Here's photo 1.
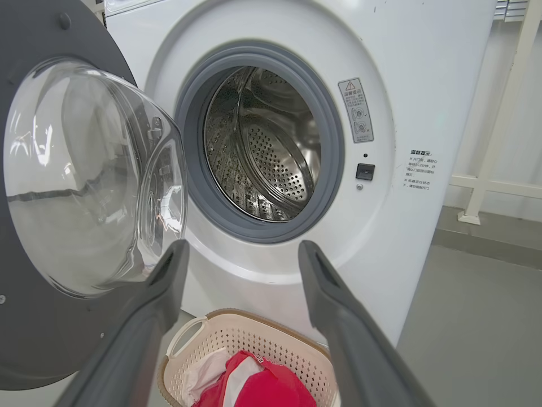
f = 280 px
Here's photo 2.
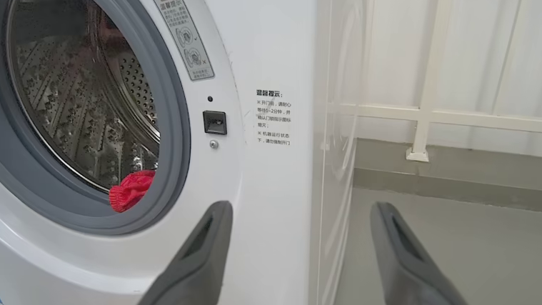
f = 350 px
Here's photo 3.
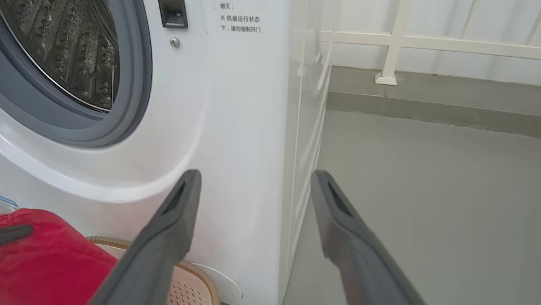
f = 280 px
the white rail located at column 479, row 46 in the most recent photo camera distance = 88.6 cm
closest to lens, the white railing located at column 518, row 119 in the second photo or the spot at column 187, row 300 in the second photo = The spot at column 187, row 300 in the second photo
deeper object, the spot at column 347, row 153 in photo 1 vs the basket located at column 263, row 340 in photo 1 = The basket located at column 263, row 340 in photo 1
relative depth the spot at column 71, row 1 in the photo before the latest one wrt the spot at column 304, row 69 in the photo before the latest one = 33.1 cm
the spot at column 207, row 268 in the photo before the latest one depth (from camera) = 8.1 cm
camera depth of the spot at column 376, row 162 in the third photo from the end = 38.9 cm
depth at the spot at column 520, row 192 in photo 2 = 98.4 cm
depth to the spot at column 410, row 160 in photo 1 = 35.4 cm
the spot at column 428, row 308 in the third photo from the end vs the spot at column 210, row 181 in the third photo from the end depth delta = 19.1 cm
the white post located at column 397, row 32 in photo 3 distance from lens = 87.0 cm
